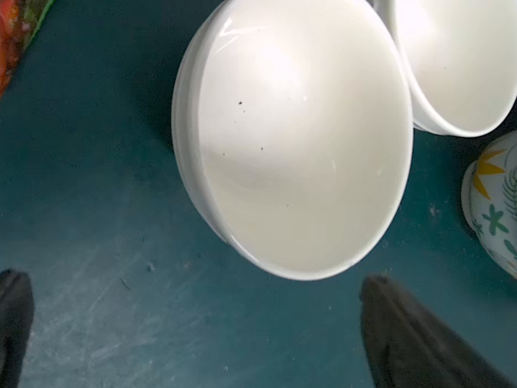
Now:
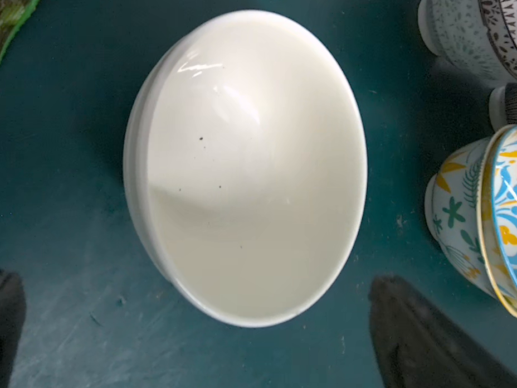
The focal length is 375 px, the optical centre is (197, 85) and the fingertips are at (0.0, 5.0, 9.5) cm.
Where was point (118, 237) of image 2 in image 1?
[149, 206]
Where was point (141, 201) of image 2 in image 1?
[193, 158]
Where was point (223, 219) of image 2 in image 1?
[268, 180]
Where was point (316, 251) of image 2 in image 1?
[360, 213]
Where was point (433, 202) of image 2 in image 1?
[471, 190]
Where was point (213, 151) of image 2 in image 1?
[253, 115]
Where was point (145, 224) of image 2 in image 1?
[196, 180]
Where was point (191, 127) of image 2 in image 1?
[231, 91]
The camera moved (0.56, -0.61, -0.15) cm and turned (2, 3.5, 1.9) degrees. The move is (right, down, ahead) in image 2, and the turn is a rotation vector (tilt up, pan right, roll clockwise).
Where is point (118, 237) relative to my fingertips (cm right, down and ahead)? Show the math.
Match in image 1: (149, 206)
Lens distortion: small, but non-square pixels can throw off triangulation
Depth ≈ 17.5 cm
Right of the camera ≈ -3.7 cm
Down from the camera ≈ 6.6 cm
Offset = (right, down, depth) − fingertips = (-3.7, 6.6, 17.5) − (0.0, 5.0, 9.5) = (-3.7, 1.6, 8.0) cm
Between the fingers? no
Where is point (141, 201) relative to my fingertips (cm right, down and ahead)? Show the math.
Match in image 1: (193, 158)
Lens distortion: small, but non-square pixels can throw off triangulation
Depth ≈ 12.5 cm
Right of the camera ≈ -1.9 cm
Down from the camera ≈ 3.6 cm
Offset = (right, down, depth) − fingertips = (-1.9, 3.6, 12.5) − (0.0, 5.0, 9.5) = (-1.9, -1.4, 3.0) cm
Between the fingers? no
